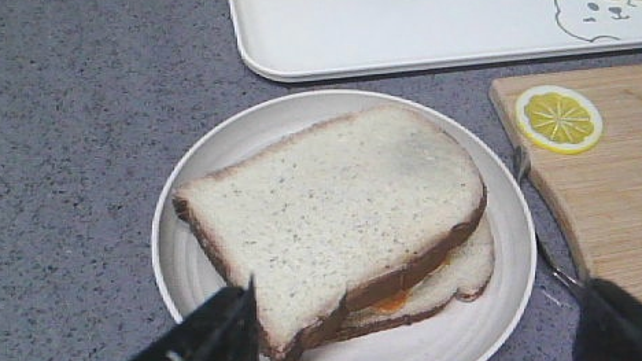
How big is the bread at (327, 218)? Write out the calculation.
Actual size: about 13.8 cm
Endpoints: (228, 281), (453, 140)
Size in the image = sqrt((453 - 228)^2 + (281 - 140)^2) = 266 px
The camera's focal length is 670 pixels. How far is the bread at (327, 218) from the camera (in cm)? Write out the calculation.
Distance = focal length * actual size / size in the image = 670 * 13.8 / 266 = 34.8 cm
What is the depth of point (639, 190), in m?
0.414
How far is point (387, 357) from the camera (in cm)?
33.4
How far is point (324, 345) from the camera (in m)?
0.333
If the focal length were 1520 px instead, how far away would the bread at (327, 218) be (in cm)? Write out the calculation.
Distance = focal length * actual size / size in the image = 1520 * 13.8 / 266 = 78.9 cm
